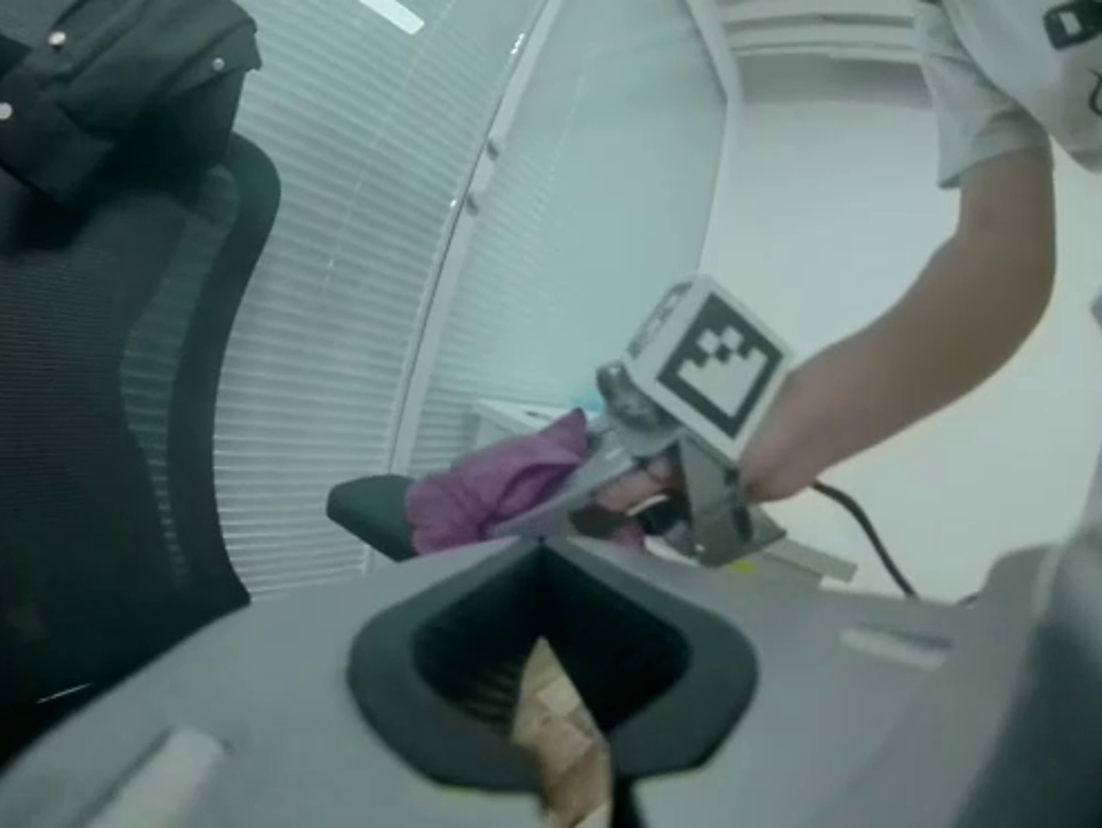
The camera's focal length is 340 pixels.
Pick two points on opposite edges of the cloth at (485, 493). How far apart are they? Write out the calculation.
Actual span: about 11.9 cm
Opposite edges: (412, 529), (587, 445)
Span in pixels = sqrt((587 - 412)^2 + (529 - 445)^2) = 194 px
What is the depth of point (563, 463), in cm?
18.6
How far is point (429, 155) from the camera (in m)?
0.474
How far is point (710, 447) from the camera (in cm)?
13.9
